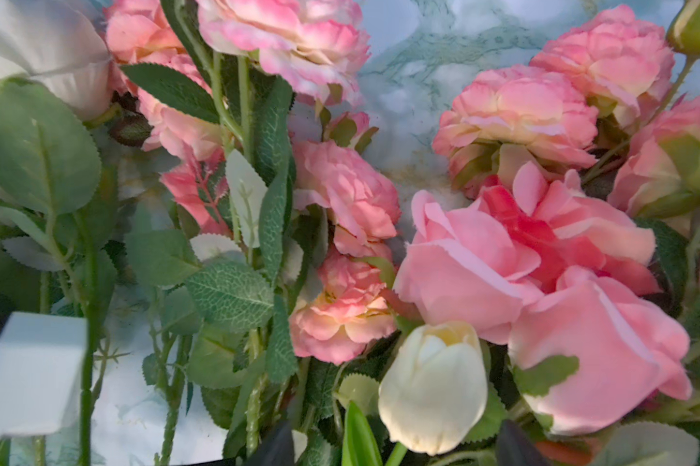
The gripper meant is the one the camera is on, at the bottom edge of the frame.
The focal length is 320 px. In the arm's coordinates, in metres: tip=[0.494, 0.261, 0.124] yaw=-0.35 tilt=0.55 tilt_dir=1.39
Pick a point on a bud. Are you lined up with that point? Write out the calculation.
Bud: at (434, 384)
Where the gripper would land: (393, 415)
Error right in the picture ≈ 0.014 m
Error up in the picture ≈ 0.012 m
Picture right, in the arm's axes = (cos(yaw), sin(yaw)) = (cos(-0.35), sin(-0.35)) = (0.939, -0.343)
Picture up, in the arm's axes = (-sin(yaw), cos(yaw)) = (0.343, 0.939)
Move = error right × picture right + error up × picture up = 0.014 × (0.939, -0.343) + 0.012 × (0.343, 0.939) = (0.017, 0.006) m
New position = tip + move = (0.494, 0.261) + (0.017, 0.006) = (0.511, 0.267) m
Length of the move = √(0.017² + 0.006²) = 0.018 m
Lined up (within 0.02 m)? 0.018 < 0.02, so yes
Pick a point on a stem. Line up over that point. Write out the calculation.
Stem: at (395, 458)
Where the gripper would land: (393, 415)
Error right in the picture ≈ -0.001 m
Error up in the picture ≈ -0.024 m
Picture right, in the arm's axes = (cos(yaw), sin(yaw)) = (cos(-0.35), sin(-0.35)) = (0.939, -0.343)
Picture up, in the arm's axes = (-sin(yaw), cos(yaw)) = (0.343, 0.939)
Move = error right × picture right + error up × picture up = -0.001 × (0.939, -0.343) + (-0.024) × (0.343, 0.939) = (-0.009, -0.022) m
New position = tip + move = (0.494, 0.261) + (-0.009, -0.022) = (0.485, 0.239) m
Length of the move = √((-0.009)² + (-0.022)²) = 0.024 m
Lined up already (within 0.02 m)? 0.024 ≥ 0.02, so no
